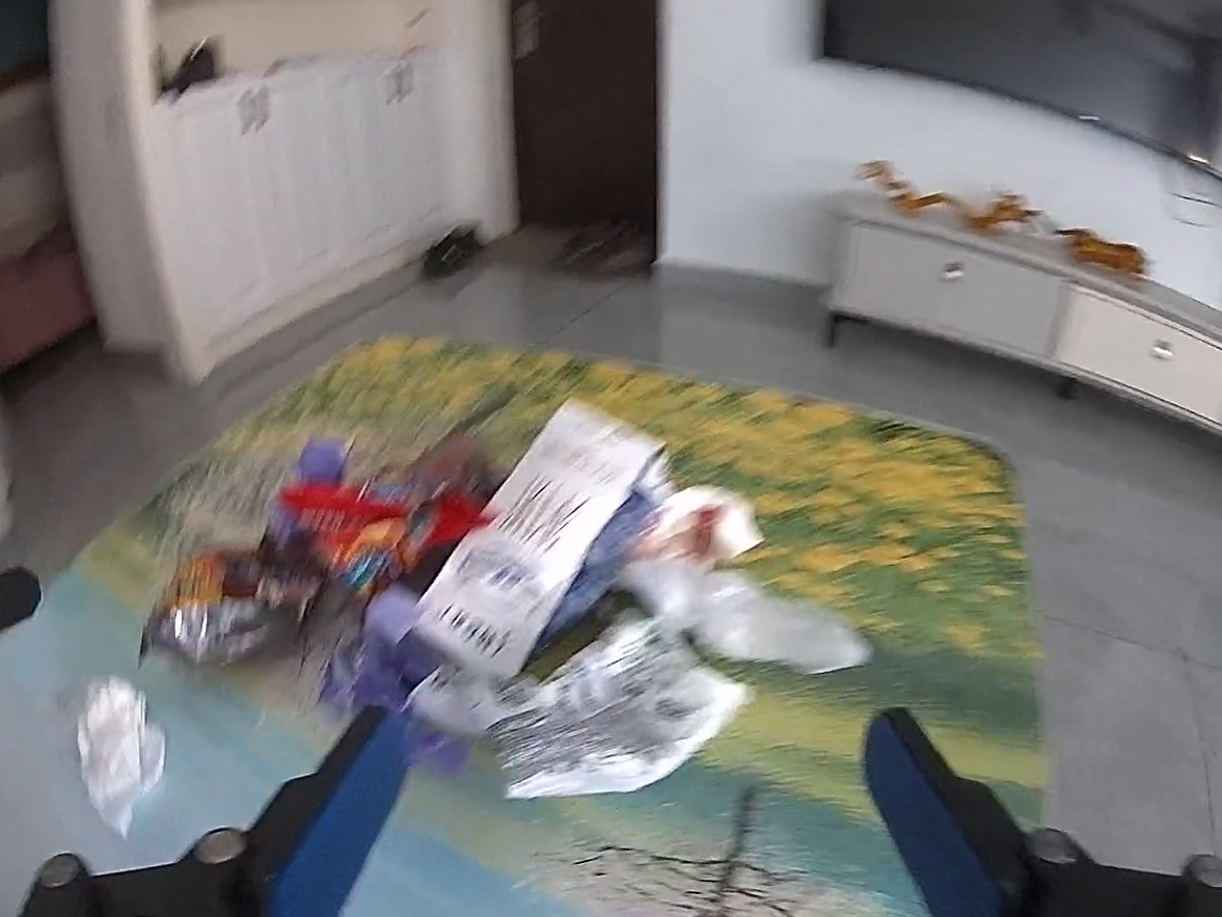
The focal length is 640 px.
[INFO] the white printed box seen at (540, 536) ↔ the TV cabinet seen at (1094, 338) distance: 171 centimeters
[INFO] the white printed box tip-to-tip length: 13 centimeters
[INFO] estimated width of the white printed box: 5 centimeters
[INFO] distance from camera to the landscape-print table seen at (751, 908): 20 centimeters
